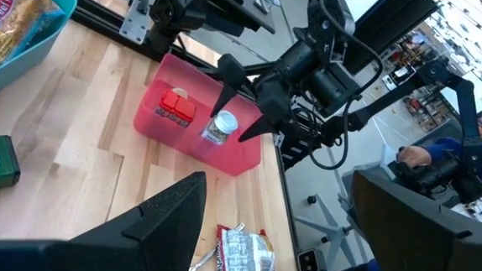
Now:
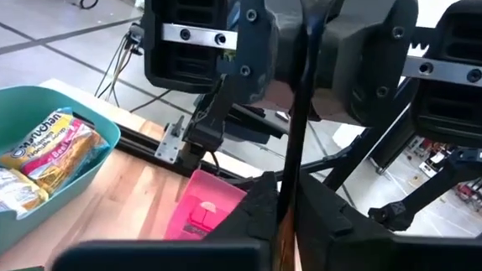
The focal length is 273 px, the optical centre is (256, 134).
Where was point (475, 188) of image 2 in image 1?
[424, 103]
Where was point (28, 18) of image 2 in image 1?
out of view
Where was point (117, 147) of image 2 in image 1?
[73, 17]
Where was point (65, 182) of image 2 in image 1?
[15, 51]
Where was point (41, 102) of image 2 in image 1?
out of view
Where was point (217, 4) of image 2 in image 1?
moved
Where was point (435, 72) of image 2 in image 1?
moved
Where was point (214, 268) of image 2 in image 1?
on the gripper
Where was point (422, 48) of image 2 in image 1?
out of view
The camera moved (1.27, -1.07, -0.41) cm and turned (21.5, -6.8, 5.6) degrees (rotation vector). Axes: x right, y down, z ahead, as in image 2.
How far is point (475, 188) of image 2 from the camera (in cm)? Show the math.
Match in image 1: (424, 103)
Lens distortion: small
Corrected for the turn = (424, 103) rotated by (-21.5, 6.8, -5.6) degrees = (477, 189)
Disparity in x = 477 - 475 = 2 px, too small to triangulate
Depth ≈ 539.2 cm
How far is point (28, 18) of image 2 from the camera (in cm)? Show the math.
Match in image 1: out of view, so can't triangulate
Depth ≈ 281.2 cm
